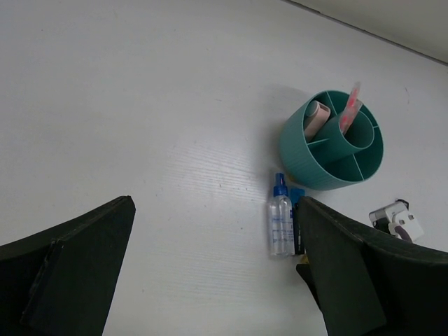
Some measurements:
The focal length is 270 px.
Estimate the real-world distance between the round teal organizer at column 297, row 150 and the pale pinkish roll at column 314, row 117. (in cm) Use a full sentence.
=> The distance of the round teal organizer at column 297, row 150 from the pale pinkish roll at column 314, row 117 is about 5.4cm.
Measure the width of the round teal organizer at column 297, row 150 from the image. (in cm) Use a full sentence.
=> For the round teal organizer at column 297, row 150, the width is 16.1cm.
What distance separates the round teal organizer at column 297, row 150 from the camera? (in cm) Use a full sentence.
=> The distance from the camera to the round teal organizer at column 297, row 150 is 39.8cm.
